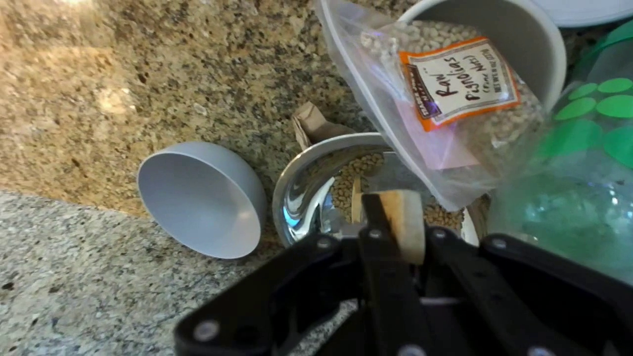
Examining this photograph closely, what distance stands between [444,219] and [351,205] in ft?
0.353

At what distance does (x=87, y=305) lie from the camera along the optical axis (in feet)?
1.589

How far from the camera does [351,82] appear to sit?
8.35 inches

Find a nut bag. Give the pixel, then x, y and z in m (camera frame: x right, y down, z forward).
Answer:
(460, 89), at (0.094, -0.059, 0.240)

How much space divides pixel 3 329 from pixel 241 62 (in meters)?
0.459

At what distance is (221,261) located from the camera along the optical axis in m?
0.525

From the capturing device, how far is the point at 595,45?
0.275 metres

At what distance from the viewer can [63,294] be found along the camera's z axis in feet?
1.644

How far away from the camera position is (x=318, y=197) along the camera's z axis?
41.0 cm

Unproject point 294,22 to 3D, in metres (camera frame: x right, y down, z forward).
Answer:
(-0.023, -0.146, 0.340)

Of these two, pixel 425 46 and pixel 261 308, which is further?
pixel 425 46

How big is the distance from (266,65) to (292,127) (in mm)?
74

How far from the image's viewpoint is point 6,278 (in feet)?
1.750

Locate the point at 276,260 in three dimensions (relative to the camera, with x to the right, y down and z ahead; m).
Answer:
(-0.013, 0.025, 0.111)

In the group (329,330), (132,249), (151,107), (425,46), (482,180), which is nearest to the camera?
(482,180)

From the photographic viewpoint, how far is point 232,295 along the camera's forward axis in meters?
0.095

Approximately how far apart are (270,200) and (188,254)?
16.2 centimetres

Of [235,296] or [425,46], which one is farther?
[425,46]
